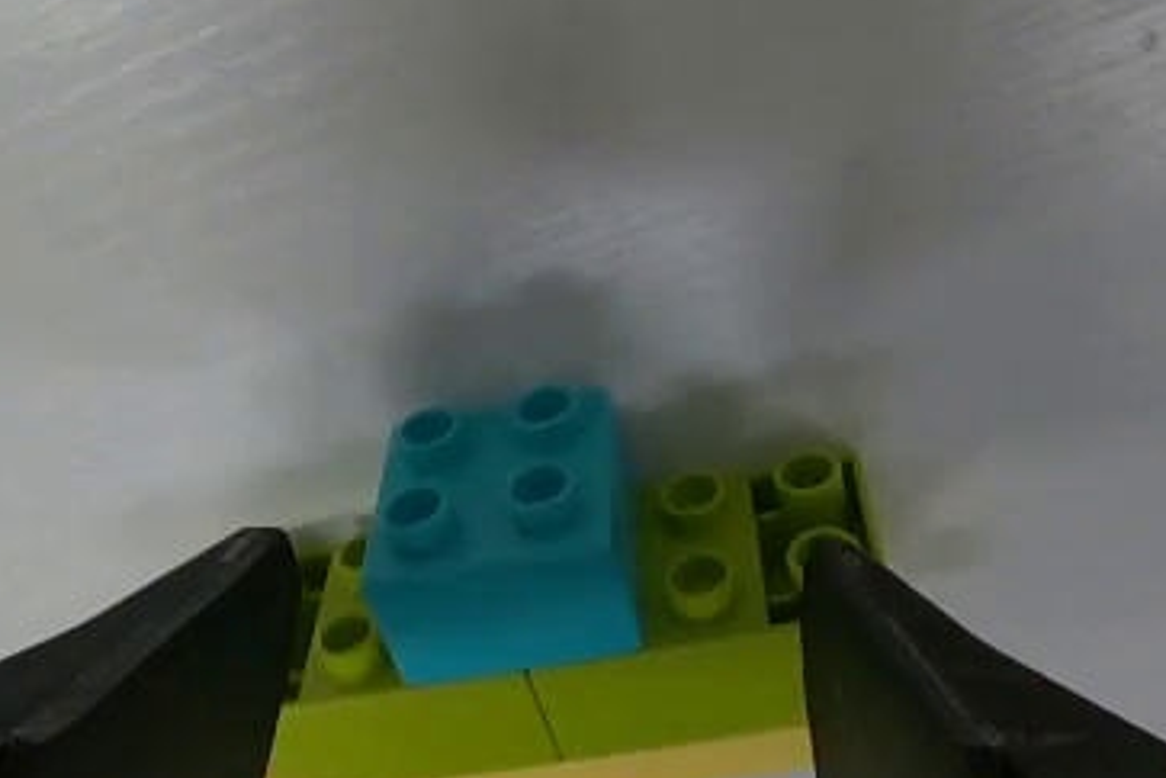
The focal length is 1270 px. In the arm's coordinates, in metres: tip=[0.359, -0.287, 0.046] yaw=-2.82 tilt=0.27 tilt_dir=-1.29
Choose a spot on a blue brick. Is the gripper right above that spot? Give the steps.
Blue brick: pixel (502, 538)
Going straight down, the gripper lands at: (533, 564)
Offset right in the picture ≈ -0.004 m
Offset up in the picture ≈ 0.007 m
Picture right, in the arm's axes = (cos(yaw), sin(yaw)) = (cos(-2.82), sin(-2.82)) = (-0.949, -0.316)
Picture up, in the arm's axes = (-sin(yaw), cos(yaw)) = (0.316, -0.949)
Move = offset right × picture right + offset up × picture up = -0.004 × (-0.949, -0.316) + 0.007 × (0.316, -0.949) = (0.006, -0.005) m
New position = tip + move = (0.359, -0.287) + (0.006, -0.005) = (0.365, -0.292) m
Length of the move = √(0.006² + (-0.005)²) = 0.008 m
Lined up (within 0.02 m)? 0.008 < 0.02, so yes
